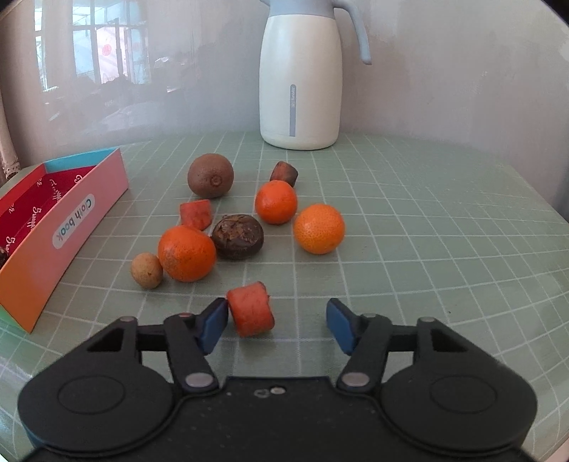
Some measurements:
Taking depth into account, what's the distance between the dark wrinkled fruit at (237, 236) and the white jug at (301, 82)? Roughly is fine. That's roughly 10 in.
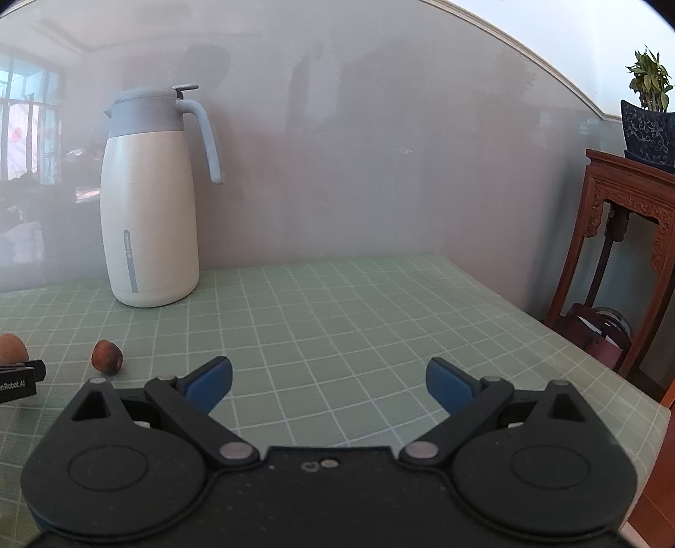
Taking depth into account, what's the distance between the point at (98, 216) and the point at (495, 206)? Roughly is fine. That's roughly 30 in.
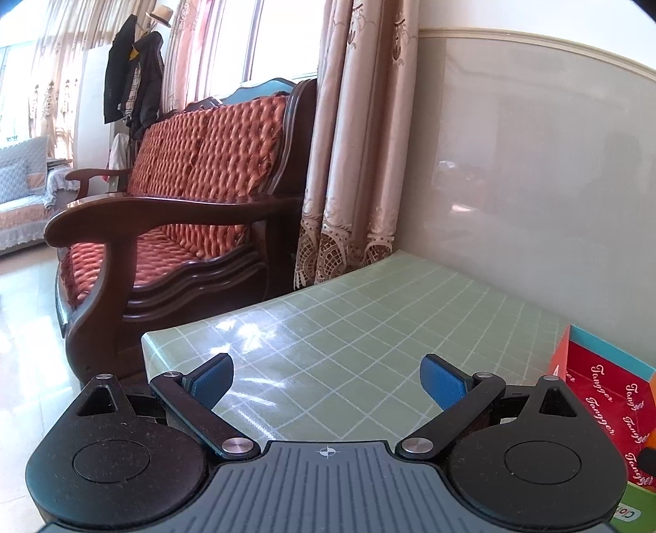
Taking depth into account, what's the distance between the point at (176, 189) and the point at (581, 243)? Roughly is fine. That's roughly 48 in.
